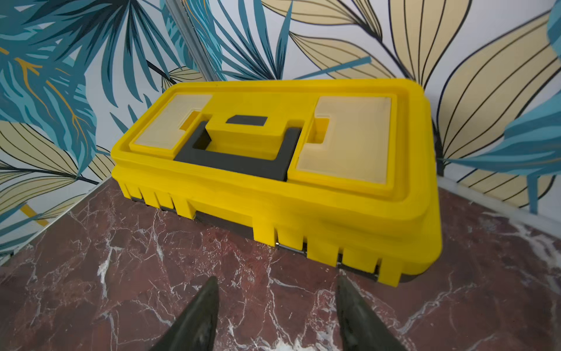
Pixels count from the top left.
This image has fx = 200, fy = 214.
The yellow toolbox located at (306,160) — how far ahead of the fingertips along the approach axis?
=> 9.3 centimeters.
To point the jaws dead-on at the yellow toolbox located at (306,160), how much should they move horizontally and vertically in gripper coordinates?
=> Right: 2.5 centimeters, up: 2.2 centimeters.
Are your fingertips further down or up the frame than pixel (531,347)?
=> Up.
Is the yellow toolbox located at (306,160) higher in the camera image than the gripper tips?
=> Yes.
